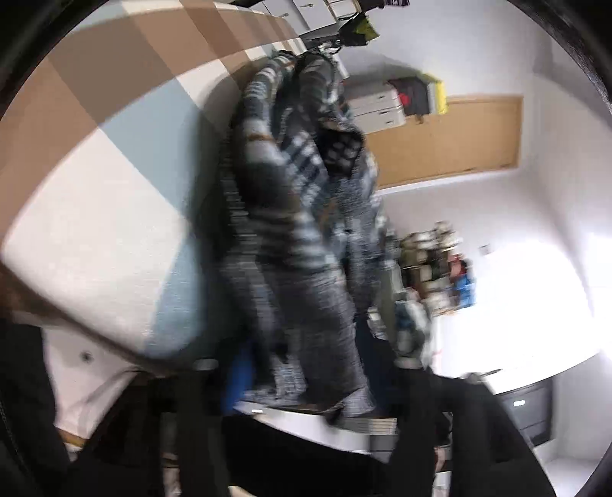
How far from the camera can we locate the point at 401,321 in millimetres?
620

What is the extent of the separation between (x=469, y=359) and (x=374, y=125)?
71.28 inches

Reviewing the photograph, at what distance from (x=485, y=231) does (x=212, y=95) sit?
2.436m

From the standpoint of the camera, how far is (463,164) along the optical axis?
197.0cm

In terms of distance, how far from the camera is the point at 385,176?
2316 mm

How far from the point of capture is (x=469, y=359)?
1.343 metres

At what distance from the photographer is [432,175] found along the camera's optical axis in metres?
2.185

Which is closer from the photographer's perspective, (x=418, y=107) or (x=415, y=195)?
(x=418, y=107)

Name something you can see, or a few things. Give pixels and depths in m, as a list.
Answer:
- wooden door (451,141): 1.778 m

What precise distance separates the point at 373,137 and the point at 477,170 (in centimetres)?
129.3

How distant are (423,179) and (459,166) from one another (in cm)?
45.7

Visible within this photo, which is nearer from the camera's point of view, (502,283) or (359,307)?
(359,307)

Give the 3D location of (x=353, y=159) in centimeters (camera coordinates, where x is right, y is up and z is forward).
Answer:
(6.1, 12.8, 27.9)

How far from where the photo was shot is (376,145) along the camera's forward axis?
2013 millimetres

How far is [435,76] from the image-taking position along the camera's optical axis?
1264 millimetres

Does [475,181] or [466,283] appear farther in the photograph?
[475,181]

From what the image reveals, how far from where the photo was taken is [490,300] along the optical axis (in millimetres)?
1469

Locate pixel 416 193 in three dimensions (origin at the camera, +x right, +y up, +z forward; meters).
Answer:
(1.259, 0.753, 2.391)
